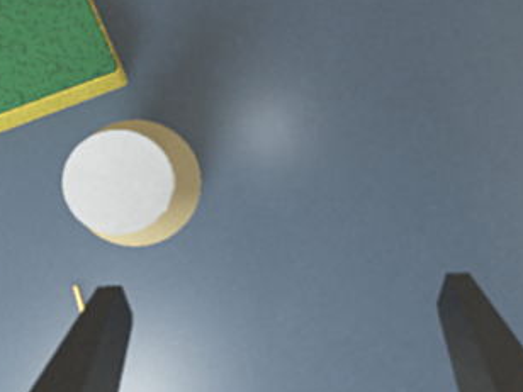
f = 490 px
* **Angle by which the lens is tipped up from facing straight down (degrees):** 7 deg
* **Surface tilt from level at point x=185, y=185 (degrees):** 69 deg
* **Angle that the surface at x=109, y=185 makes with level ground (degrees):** 0 deg
